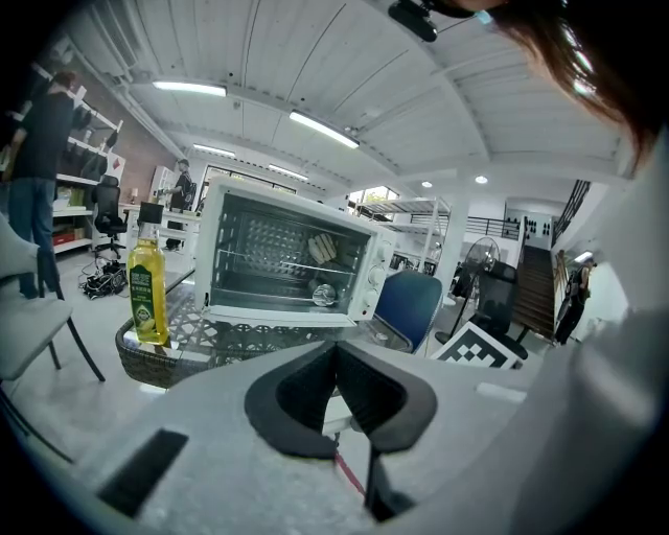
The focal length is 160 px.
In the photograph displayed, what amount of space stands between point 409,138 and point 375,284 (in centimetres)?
301.6

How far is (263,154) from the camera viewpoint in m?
3.373

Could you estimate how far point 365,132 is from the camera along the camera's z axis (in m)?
2.311

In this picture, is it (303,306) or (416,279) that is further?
(416,279)

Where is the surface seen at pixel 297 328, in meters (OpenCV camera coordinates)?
(-0.088, 0.158, 0.350)

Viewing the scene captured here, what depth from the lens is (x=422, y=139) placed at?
203.7 cm

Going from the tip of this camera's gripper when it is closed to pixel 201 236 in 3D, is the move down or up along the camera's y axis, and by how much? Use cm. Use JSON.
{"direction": "up", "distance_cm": 9.6}

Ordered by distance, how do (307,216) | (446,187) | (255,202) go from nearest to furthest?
1. (255,202)
2. (307,216)
3. (446,187)

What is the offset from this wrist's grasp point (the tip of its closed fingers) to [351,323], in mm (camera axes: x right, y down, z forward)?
(35, 100, 266)

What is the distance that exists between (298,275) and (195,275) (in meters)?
0.359

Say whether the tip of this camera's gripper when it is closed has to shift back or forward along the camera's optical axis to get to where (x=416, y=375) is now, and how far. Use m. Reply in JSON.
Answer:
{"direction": "back", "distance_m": 0.051}

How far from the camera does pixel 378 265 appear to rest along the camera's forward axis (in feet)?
1.275

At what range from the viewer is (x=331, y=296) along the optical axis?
0.450m

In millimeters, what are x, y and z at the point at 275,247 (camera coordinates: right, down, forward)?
(-199, -50, 512)

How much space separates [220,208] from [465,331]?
383 mm

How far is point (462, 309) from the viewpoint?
1695 mm

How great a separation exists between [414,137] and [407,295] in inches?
109.20

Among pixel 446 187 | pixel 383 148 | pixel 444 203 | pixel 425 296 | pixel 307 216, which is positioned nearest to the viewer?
pixel 307 216

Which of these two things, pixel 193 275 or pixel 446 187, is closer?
pixel 193 275

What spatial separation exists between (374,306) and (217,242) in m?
0.400

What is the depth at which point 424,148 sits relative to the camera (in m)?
2.243

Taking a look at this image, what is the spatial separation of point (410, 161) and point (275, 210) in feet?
11.892

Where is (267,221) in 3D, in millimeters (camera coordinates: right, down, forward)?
(-218, -133, 479)

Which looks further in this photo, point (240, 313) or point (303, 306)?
point (303, 306)

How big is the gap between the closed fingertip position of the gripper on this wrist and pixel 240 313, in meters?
0.257

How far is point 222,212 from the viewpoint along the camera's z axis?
0.240 metres

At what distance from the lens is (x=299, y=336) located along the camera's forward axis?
32.2cm
